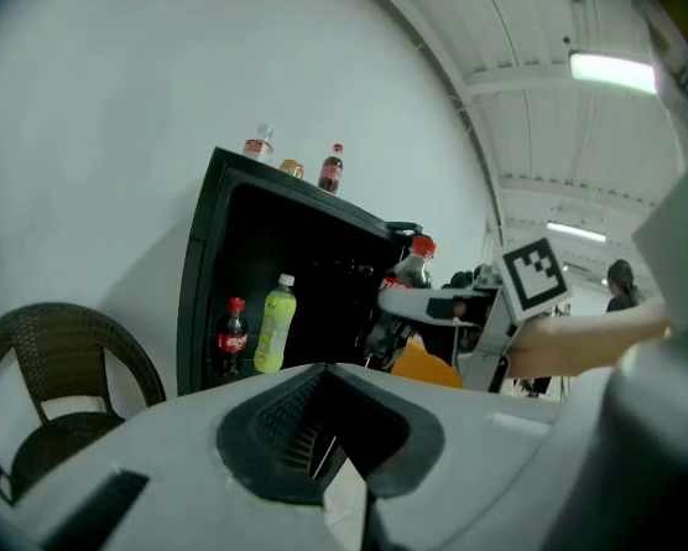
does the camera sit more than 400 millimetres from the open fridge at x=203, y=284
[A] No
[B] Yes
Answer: A
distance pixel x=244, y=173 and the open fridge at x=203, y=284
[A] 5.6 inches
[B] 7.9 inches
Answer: A
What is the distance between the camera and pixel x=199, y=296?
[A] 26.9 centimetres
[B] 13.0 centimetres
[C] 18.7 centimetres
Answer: C
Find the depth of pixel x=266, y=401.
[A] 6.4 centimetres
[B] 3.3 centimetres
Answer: A
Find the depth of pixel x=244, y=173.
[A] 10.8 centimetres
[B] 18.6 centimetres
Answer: B
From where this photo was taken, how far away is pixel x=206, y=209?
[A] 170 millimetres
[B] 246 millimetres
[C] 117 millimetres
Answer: A
